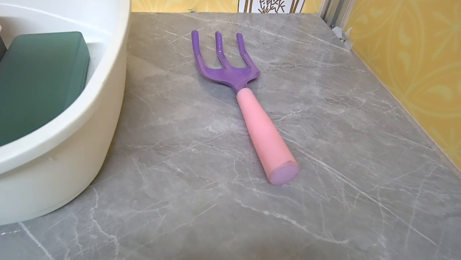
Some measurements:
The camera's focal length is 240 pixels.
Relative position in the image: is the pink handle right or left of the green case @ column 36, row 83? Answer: right
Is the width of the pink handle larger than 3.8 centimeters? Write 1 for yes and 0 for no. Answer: 0
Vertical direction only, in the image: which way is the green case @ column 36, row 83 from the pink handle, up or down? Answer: up
